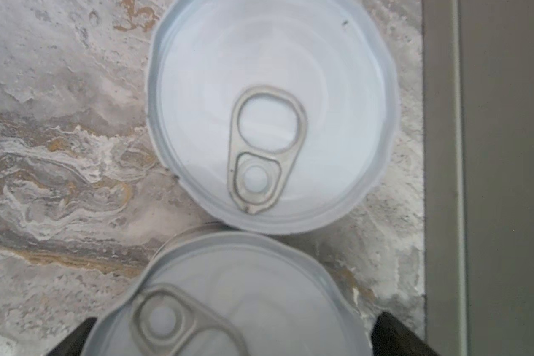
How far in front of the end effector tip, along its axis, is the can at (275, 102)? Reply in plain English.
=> Approx. 20 millimetres.
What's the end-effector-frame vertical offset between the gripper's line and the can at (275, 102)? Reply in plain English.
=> Approximately 67 millimetres up.
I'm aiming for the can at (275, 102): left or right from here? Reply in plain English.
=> I'd say right.
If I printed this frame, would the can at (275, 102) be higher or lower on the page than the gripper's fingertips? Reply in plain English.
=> The can at (275, 102) is higher in the frame.
